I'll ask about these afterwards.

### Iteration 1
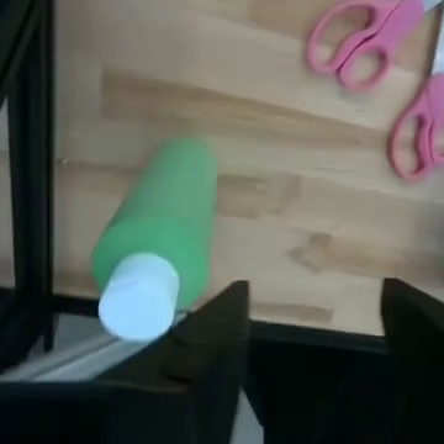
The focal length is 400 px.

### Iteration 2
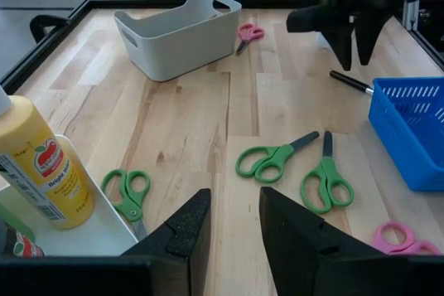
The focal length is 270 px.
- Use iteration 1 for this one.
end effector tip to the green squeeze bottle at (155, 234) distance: 84 millimeters.
